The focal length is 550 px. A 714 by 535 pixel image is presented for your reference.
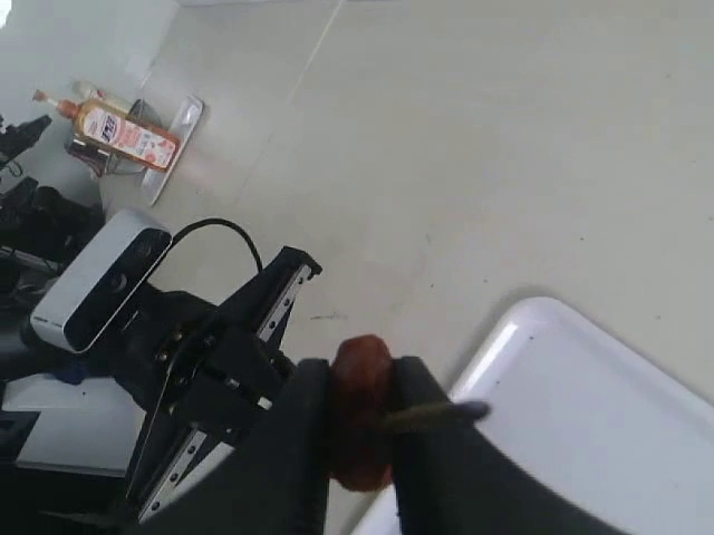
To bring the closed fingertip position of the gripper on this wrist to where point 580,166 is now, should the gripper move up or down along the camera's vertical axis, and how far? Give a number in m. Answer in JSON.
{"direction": "up", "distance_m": 0.087}

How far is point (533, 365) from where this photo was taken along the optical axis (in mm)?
345

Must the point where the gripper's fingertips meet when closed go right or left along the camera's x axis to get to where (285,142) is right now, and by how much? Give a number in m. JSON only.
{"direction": "left", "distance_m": 0.098}

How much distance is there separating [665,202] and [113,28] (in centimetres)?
155.5

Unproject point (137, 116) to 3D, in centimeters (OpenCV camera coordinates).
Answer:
(-47.9, -28.4, 121.8)

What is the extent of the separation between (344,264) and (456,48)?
0.762 feet

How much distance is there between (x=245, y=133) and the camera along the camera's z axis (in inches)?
34.54

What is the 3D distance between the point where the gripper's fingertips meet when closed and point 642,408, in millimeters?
230

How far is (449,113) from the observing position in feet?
1.632

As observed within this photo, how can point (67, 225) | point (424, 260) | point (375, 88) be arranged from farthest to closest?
1. point (67, 225)
2. point (375, 88)
3. point (424, 260)

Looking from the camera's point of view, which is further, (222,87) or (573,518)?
(222,87)

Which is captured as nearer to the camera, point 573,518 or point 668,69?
point 573,518

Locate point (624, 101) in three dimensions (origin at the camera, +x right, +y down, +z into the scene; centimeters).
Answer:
(18.0, -9.6, 37.2)

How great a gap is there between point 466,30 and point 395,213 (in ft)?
0.611

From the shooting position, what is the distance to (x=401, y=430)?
0.307ft

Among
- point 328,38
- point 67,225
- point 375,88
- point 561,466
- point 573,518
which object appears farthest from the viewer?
point 67,225

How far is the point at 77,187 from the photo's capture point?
167.4cm

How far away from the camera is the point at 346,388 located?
108 mm

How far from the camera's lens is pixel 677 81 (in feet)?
1.146

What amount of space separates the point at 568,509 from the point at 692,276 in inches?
11.02

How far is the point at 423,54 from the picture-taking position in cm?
56.2

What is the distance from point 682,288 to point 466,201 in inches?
6.93

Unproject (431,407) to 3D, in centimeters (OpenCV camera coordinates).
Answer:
(1.3, 2.7, 9.2)

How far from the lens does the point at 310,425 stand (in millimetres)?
89

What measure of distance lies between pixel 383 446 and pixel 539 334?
268 mm

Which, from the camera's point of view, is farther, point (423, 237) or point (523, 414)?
point (423, 237)

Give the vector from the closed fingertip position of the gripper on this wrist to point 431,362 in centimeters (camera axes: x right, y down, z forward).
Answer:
(5.4, 5.3, 28.8)
